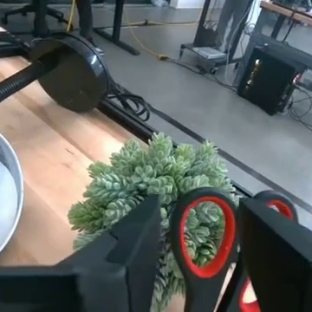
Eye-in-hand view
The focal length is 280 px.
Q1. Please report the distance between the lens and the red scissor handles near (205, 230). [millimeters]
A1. The red scissor handles near (205, 230) sits 194 mm from the camera.

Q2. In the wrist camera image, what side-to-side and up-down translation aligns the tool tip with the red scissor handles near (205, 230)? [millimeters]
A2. Aiming the tool tip at the red scissor handles near (205, 230) without moving forward requires 10 mm right and 60 mm down.

